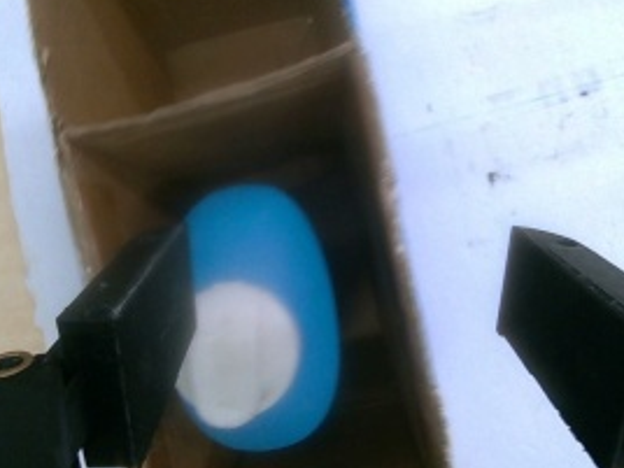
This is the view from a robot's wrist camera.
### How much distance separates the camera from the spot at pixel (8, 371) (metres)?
0.065 m

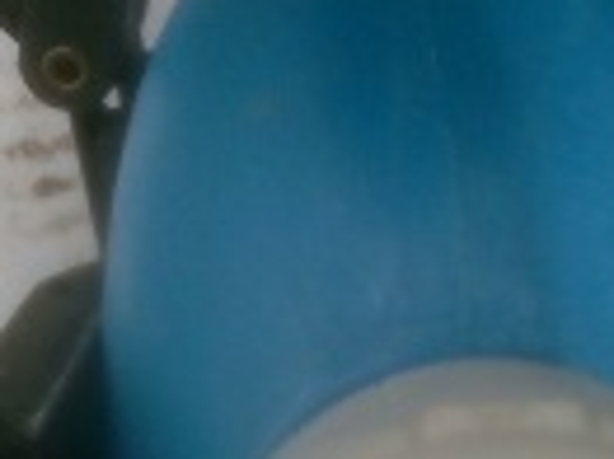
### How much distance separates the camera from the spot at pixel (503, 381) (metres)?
0.063 m

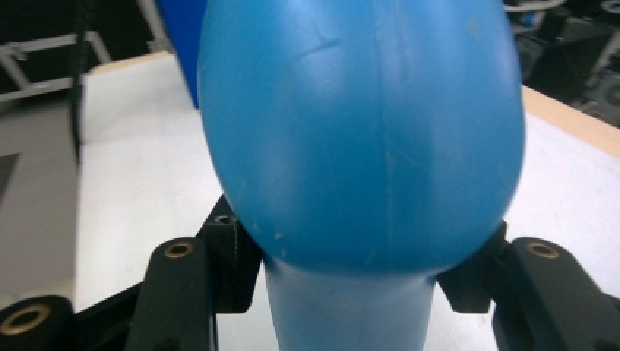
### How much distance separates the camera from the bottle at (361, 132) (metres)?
0.048 m

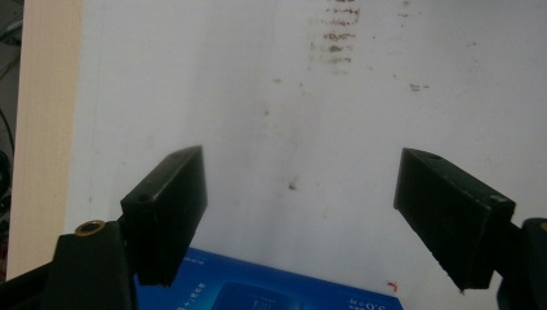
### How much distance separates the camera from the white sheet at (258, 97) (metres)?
0.269 m

